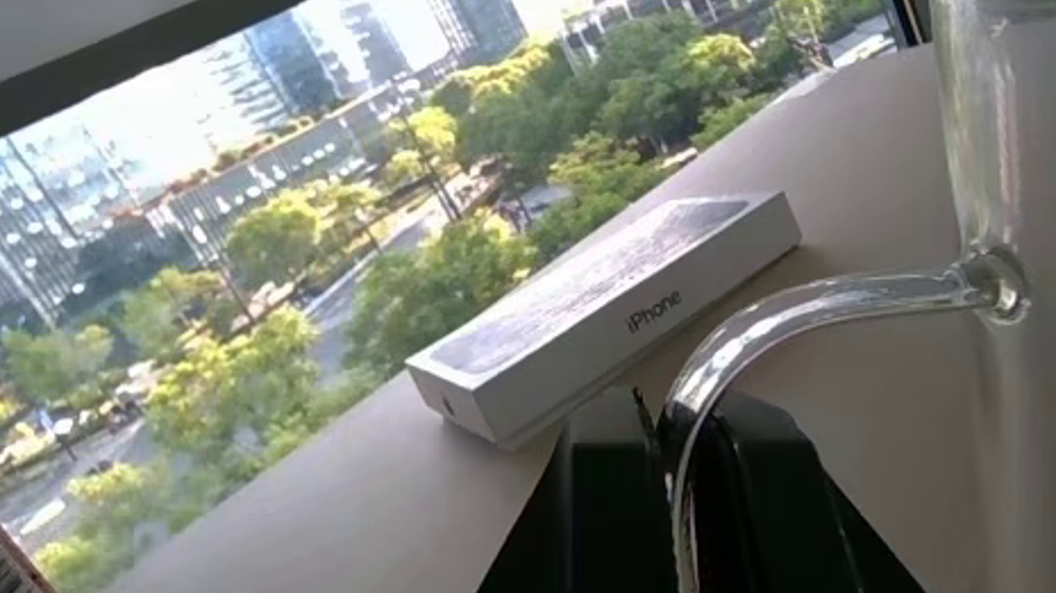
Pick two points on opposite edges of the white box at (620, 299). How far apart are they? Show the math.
Physical size ≈ 18.5 cm
Edge pixels: (445, 414), (782, 194)
Size in the image = √((782 - 445)² + (414 - 194)²) = 402 px
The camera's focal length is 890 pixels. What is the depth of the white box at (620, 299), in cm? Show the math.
Depth = focal length · physical size / size in the image = 890 · 18.5 / 402 = 41.0 cm
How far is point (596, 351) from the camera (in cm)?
38.4
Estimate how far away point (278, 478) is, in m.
0.468
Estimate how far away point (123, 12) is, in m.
0.462
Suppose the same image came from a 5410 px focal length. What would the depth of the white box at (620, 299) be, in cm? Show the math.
Depth = focal length · physical size / size in the image = 5410 · 18.5 / 402 = 249.0 cm
